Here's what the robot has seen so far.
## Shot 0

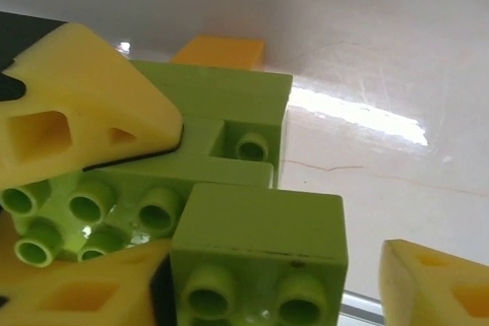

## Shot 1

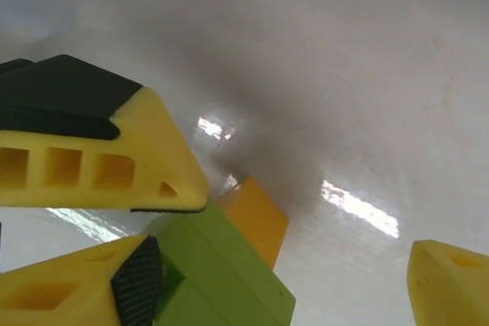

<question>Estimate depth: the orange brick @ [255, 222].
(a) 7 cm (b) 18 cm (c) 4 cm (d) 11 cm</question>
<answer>b</answer>
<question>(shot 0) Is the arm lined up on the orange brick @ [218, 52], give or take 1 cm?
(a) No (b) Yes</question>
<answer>a</answer>
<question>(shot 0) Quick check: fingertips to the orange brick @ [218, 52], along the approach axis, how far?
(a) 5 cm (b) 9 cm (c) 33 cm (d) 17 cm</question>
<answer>b</answer>
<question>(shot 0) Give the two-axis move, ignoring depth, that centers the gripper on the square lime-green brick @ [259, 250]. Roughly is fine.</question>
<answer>Left by 0 cm / up by 2 cm</answer>
